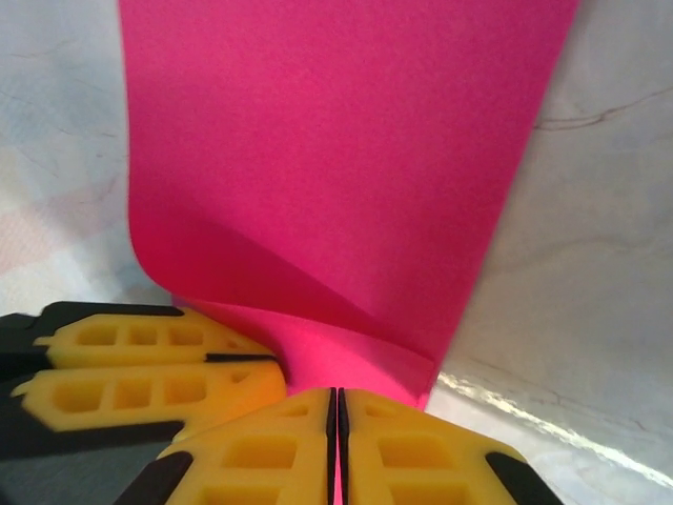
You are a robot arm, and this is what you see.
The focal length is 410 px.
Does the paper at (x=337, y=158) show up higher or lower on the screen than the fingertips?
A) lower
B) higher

B)

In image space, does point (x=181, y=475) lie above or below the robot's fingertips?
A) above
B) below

B)

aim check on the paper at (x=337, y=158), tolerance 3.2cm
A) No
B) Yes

A)

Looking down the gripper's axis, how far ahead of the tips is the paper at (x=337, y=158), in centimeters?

1.4cm

